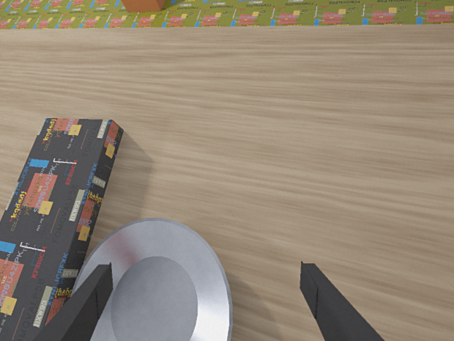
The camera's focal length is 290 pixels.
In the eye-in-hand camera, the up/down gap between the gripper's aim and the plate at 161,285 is 8.7 cm down.
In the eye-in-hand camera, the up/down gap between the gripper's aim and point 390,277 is 5.4 cm down.
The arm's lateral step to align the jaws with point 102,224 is 11.2 cm to the left.
